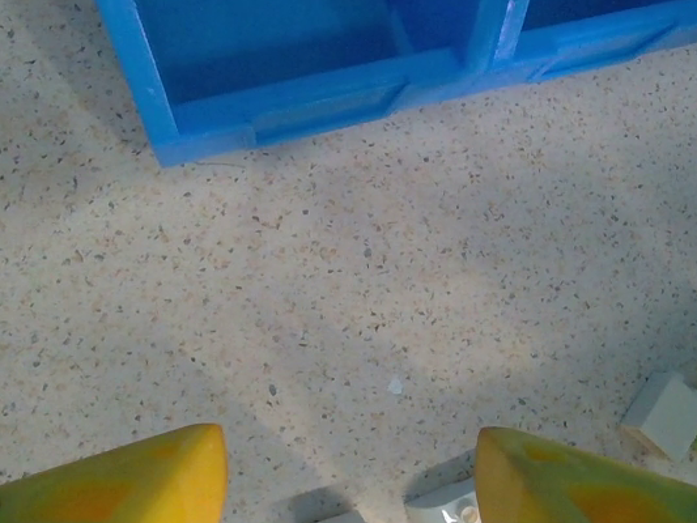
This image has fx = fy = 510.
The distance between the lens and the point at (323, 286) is 263 mm.
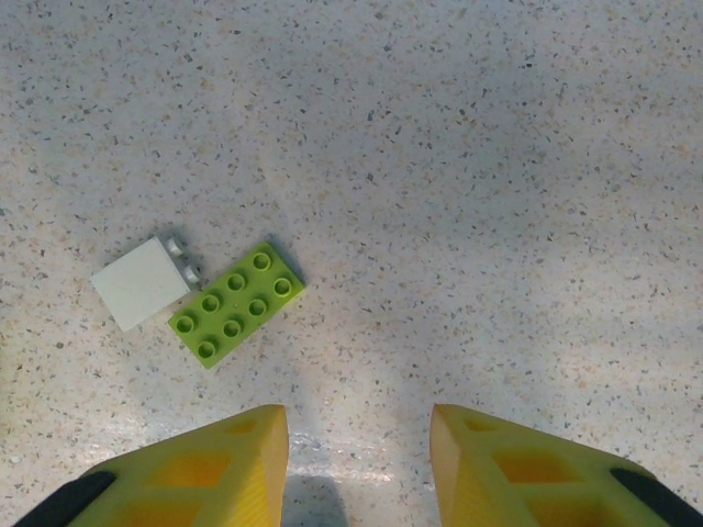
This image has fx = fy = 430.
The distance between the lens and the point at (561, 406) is 226 mm.
